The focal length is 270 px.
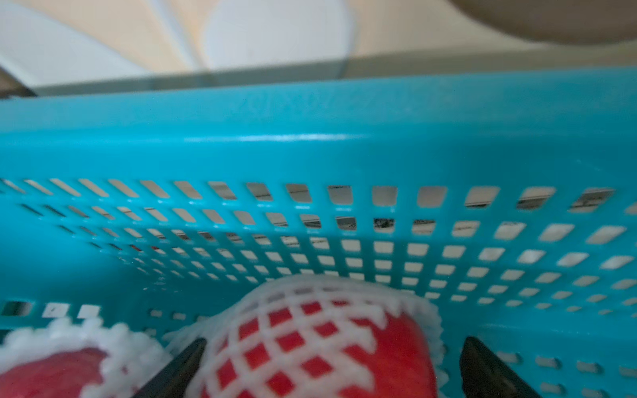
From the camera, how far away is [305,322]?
75mm

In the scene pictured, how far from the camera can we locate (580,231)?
64 mm

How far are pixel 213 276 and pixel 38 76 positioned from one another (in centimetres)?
9.7

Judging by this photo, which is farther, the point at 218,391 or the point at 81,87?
the point at 81,87

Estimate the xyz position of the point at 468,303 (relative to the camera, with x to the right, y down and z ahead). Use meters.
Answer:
(0.065, 0.042, 0.113)

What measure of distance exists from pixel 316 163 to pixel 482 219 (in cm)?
4.5

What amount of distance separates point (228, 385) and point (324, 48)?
9.9cm

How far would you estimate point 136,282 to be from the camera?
0.154 meters

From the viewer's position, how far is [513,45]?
0.092 m

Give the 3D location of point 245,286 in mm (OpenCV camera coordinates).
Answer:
(-37, 42, 139)

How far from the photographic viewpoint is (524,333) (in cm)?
11.6

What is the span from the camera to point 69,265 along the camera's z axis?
0.425 ft

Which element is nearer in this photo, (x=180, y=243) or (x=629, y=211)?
(x=629, y=211)

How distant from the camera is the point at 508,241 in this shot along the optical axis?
0.238 feet

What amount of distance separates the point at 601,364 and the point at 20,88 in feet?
0.836

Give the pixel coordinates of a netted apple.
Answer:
(314, 373)

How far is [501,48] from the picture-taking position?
93mm
